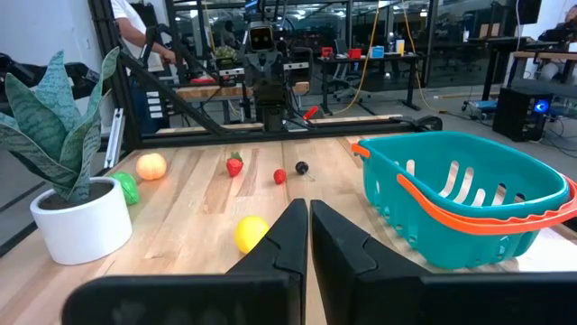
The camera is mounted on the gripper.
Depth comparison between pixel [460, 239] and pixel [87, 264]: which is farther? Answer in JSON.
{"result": "pixel [87, 264]"}
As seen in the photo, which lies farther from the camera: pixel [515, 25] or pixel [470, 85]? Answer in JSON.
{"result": "pixel [470, 85]"}
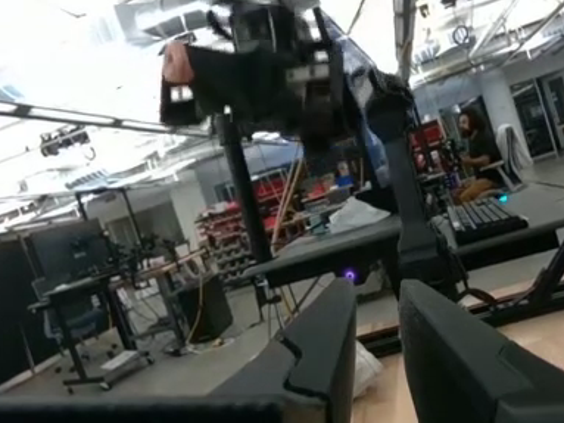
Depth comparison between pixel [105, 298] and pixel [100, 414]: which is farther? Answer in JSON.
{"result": "pixel [105, 298]"}
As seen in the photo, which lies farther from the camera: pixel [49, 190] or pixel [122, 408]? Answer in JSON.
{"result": "pixel [49, 190]"}
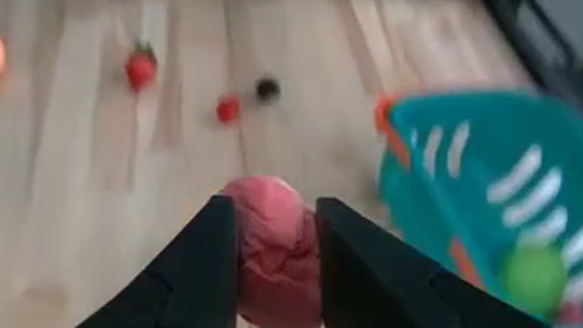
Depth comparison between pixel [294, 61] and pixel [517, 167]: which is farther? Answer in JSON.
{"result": "pixel [294, 61]"}
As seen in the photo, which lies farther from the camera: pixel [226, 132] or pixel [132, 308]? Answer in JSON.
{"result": "pixel [226, 132]"}
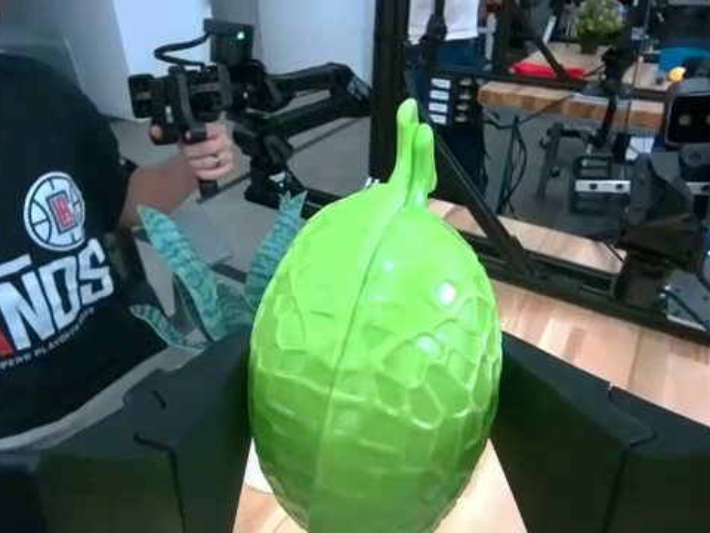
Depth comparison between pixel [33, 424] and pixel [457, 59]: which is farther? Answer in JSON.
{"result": "pixel [457, 59]"}
